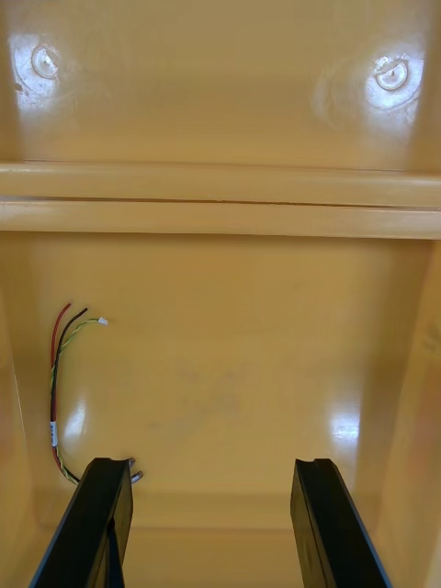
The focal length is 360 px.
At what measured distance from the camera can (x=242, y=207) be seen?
0.176 metres

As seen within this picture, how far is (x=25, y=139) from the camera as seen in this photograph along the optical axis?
22.5cm

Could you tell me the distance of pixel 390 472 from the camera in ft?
0.981

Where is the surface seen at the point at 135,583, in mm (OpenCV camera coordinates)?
(-62, 235, 290)

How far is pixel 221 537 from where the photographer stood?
1.050ft

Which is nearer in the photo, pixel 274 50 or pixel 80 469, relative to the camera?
pixel 274 50

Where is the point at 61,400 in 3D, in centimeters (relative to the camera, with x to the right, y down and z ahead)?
(-11.8, 8.3, 28.0)

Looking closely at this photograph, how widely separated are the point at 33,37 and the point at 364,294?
265 mm

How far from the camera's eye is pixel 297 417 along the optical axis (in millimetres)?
288

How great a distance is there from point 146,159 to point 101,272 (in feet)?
0.268

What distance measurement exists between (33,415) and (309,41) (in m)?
0.323

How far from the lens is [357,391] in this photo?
0.924ft

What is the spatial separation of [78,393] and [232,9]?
27.7cm

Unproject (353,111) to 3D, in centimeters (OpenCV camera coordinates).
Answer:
(8.7, -11.3, 22.3)

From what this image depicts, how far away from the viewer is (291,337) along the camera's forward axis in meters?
0.267

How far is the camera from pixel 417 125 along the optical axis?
0.226 meters

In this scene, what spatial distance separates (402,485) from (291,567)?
0.117 m

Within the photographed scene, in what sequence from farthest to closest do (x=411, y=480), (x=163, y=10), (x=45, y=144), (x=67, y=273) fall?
(x=411, y=480) → (x=67, y=273) → (x=45, y=144) → (x=163, y=10)

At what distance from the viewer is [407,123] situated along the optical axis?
0.226m

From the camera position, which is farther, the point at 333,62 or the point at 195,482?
the point at 195,482

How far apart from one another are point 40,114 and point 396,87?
8.62 inches

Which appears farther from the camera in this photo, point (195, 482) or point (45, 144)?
point (195, 482)

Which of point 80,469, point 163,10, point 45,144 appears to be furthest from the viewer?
point 80,469
